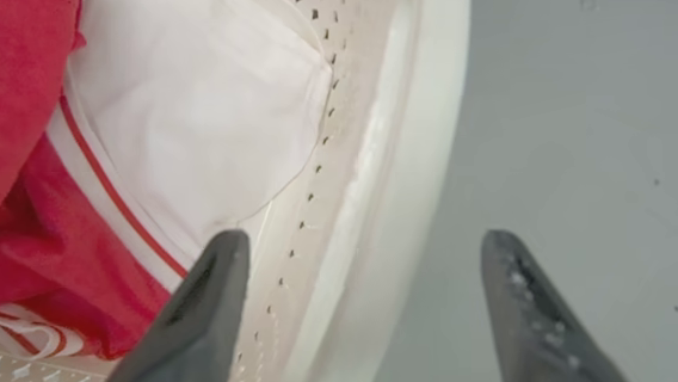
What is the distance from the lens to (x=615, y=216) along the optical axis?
273 millimetres

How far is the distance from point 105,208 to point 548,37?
0.718 ft

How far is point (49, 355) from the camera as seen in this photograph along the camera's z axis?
9.56 inches

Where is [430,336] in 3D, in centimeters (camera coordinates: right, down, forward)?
(4.1, 6.6, 26.4)

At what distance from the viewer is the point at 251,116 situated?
26.5cm

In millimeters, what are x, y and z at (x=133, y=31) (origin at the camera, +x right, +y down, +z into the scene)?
(-91, -70, 264)

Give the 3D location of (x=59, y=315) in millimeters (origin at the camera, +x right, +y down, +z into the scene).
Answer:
(-120, 53, 252)

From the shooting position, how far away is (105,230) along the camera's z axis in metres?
0.26

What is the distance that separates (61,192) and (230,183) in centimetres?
7.0

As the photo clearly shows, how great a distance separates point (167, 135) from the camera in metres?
0.26

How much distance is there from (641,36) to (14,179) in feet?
0.95

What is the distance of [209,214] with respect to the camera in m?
0.26

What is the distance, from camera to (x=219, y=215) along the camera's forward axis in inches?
10.22

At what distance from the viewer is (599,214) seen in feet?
0.90

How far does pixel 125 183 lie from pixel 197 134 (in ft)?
0.12

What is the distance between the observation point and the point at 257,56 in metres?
0.27
